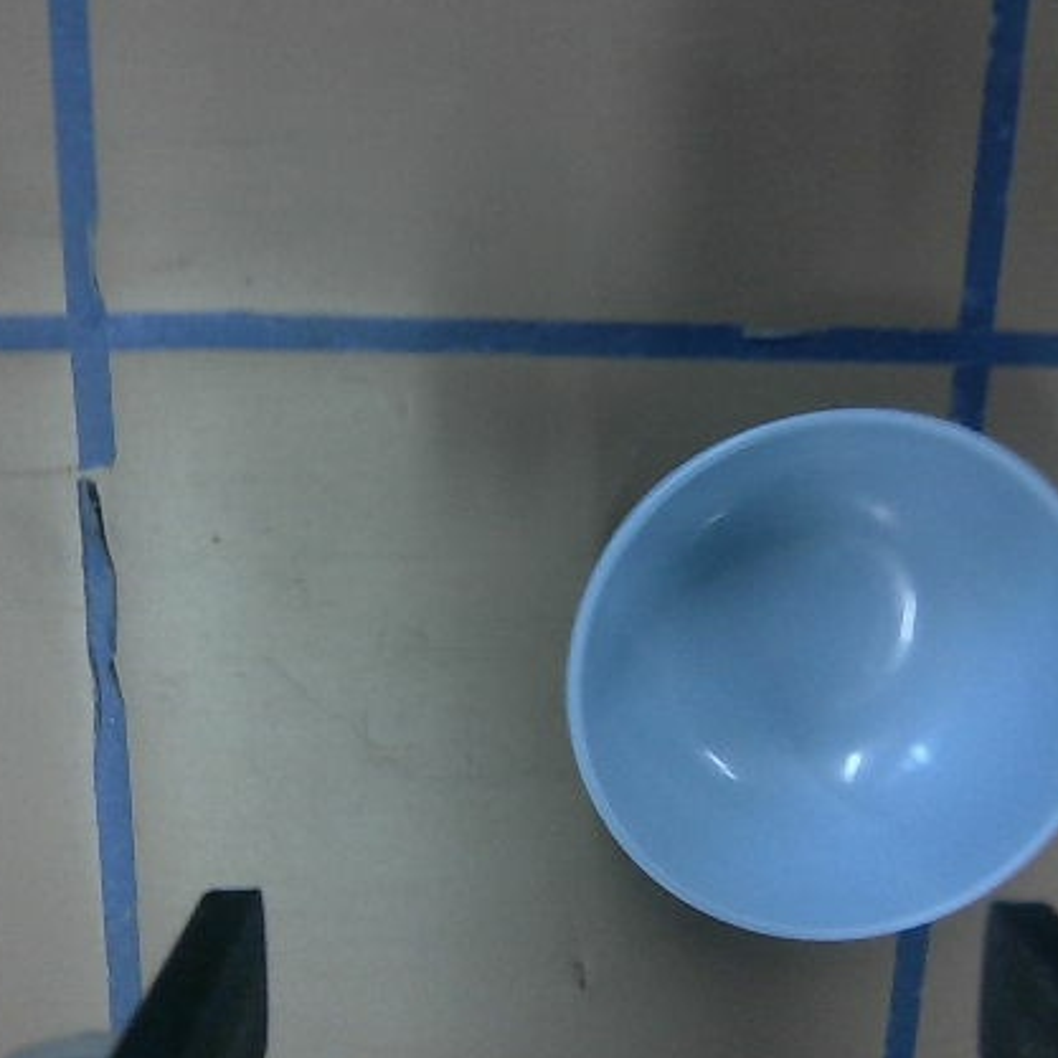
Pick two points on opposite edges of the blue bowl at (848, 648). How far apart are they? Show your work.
Real size ≈ 13.0 cm
Opposite edges: (844, 412), (844, 937)
Apparent size = 937 - 412 = 525 px
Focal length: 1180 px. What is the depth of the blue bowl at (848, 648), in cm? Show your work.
Depth = focal length · real size / apparent size = 1180 · 13.0 / 525 = 29.2 cm
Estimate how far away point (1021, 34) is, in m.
0.28
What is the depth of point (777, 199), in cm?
28.7
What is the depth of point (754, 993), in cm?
33.8
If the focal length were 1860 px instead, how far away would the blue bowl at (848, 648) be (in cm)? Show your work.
Depth = focal length · real size / apparent size = 1860 · 13.0 / 525 = 46.1 cm
